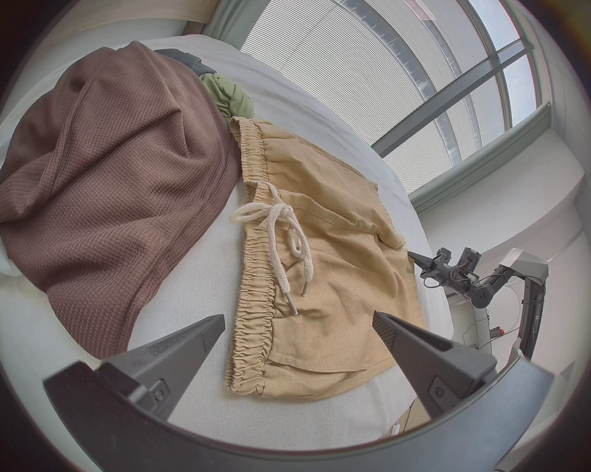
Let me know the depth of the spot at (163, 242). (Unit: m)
Roughly 0.087 meters from the viewpoint.

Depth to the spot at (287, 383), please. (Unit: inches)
I'd estimate 4.3 inches.

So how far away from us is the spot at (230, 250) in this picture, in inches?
Estimated at 5.6 inches.

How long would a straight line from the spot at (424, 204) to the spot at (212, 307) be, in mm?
Best guess: 2161 millimeters.

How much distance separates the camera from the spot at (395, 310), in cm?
27.1 centimeters or so.

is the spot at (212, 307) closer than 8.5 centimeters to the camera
nope

